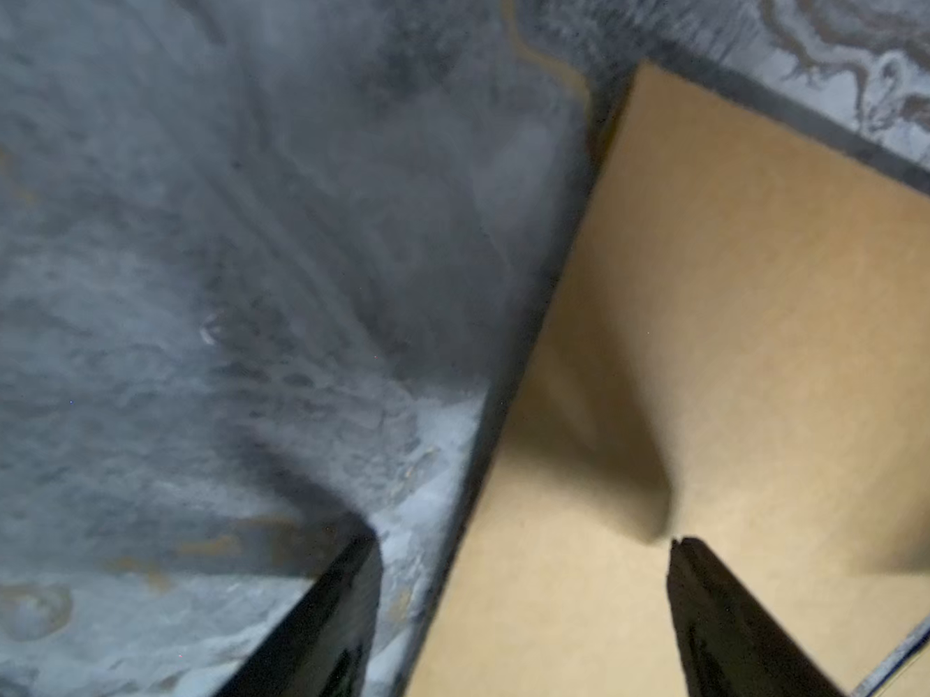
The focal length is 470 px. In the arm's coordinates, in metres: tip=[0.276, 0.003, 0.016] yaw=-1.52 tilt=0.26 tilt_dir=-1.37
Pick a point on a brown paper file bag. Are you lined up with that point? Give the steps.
Brown paper file bag: at (821, 374)
Going straight down, the gripper lands at: (523, 541)
Error right in the image ≈ 0.067 m
Error up in the image ≈ 0.030 m
Image right, in the arm's axes = (cos(yaw), sin(yaw)) = (cos(-1.52), sin(-1.52)) = (0.051, -0.999)
Image up, in the arm's axes = (-sin(yaw), cos(yaw)) = (0.999, 0.051)
Move = error right * image right + error up * image up = 0.067 * (0.051, -0.999) + 0.030 * (0.999, 0.051) = (0.033, -0.065) m
Goal = tip + move = (0.276, 0.003) + (0.033, -0.065) = (0.309, -0.062) m
Distance to move = sqrt(0.033^2 + (-0.065)^2) = 0.073 m
Lined up (within 0.02 m)? 0.073 >= 0.02, so no
